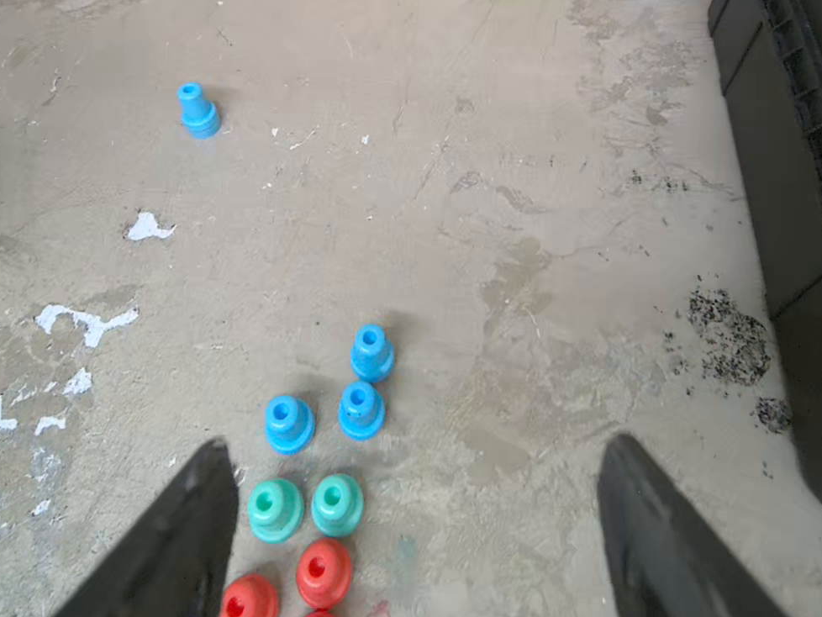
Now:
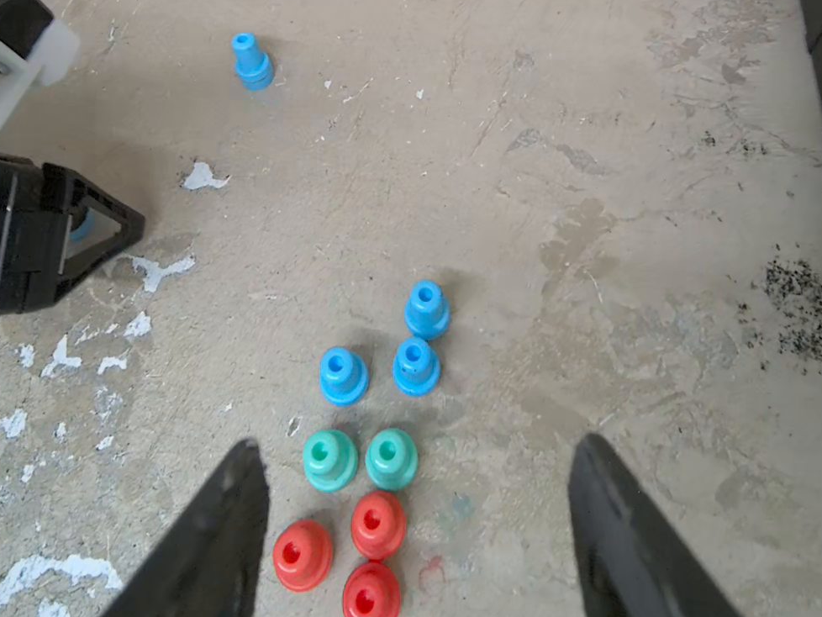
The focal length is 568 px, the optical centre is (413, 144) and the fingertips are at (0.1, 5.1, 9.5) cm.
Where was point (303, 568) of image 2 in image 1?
out of view
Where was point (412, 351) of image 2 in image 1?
[356, 395]
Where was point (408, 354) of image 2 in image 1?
[353, 398]
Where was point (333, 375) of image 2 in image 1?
[279, 423]
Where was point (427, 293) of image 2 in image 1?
[371, 336]
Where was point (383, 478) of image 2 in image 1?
[329, 525]
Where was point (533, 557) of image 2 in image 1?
[476, 594]
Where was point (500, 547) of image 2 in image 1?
[445, 587]
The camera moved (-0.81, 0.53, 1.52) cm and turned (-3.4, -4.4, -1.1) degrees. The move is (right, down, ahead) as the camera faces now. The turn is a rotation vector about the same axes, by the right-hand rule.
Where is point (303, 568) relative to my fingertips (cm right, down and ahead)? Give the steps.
Match in image 1: out of view, so can't triangulate
Estimated depth ≈ 24.0 cm
Right of the camera ≈ -4.7 cm
Down from the camera ≈ 16.8 cm
Offset = (right, down, depth) - fingertips = (-4.7, 16.8, 24.0) - (0.1, 5.1, 9.5) = (-4.8, 11.7, 14.5) cm
Between the fingers? no
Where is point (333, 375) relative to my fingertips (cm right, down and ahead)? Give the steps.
Match in image 1: (279, 423)
Lens distortion: small
Corrected for the turn = (279, 423) rotated by (3.4, 4.4, 1.1) degrees = (322, 376)
Disparity in x = 322 - 333 = -11 px
Pixels from centre = 322 - 413 = -91 px
Depth = (focal length × move right - pixels from centre × move ahead) / disparity = (568 × (-0.81) - (-91) × 1.52) / (-11) = (-460.08 - (-138.32)) / (-11) = -321.76 / (-11) = 29.3 cm
Right of the camera ≈ -4.1 cm
Down from the camera ≈ 11.1 cm
Offset = (right, down, depth) - fingertips = (-4.1, 11.1, 29.3) - (0.1, 5.1, 9.5) = (-4.2, 6.0, 19.8) cm
Between the fingers? no
